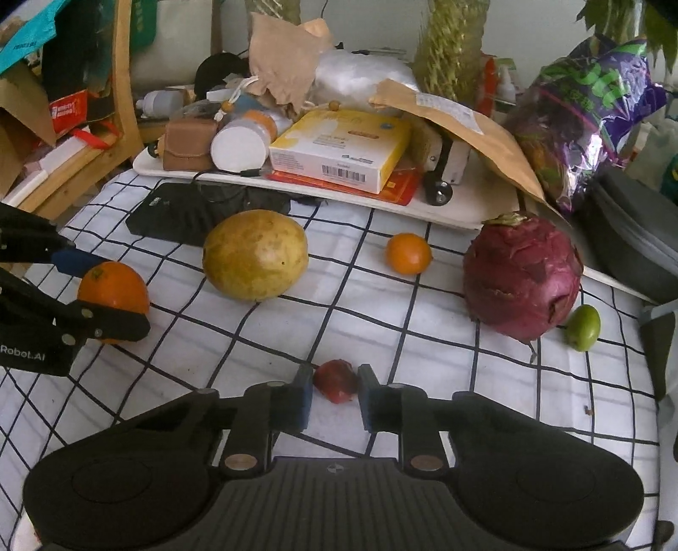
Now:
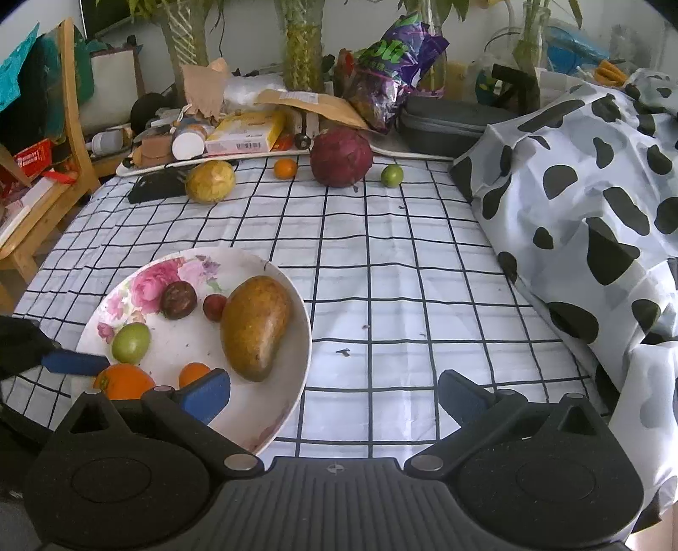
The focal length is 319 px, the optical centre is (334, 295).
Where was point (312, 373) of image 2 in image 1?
out of view
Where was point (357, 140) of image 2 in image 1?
[573, 269]
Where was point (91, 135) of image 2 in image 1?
[145, 91]
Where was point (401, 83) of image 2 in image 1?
[607, 142]
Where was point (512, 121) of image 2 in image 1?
out of view
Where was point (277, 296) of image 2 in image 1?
out of view
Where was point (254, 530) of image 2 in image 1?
on the gripper
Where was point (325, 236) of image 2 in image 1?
hidden
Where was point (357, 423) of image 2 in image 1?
out of view
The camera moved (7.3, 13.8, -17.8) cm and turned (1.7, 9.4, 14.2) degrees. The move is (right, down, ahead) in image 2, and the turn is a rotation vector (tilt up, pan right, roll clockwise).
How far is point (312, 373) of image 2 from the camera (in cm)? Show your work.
Same point in image 1: out of view, so can't triangulate
Estimated depth ≈ 22.2 cm
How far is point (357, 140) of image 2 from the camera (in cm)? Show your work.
Same point in image 1: (573, 269)
Lens distortion: too large to triangulate
Estimated depth ≈ 33.5 cm
